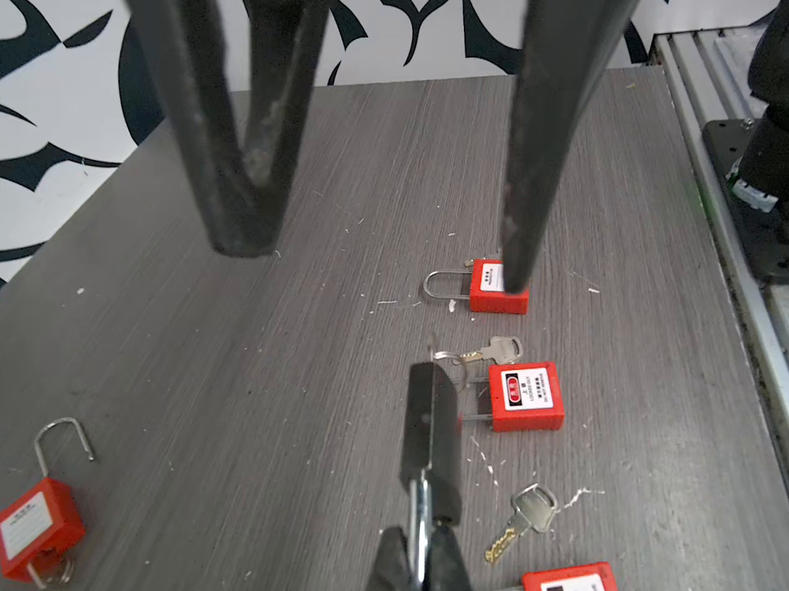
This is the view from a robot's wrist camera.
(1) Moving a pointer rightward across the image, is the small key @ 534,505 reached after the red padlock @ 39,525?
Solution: yes
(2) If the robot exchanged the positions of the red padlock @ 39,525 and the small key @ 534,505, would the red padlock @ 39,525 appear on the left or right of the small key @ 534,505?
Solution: right
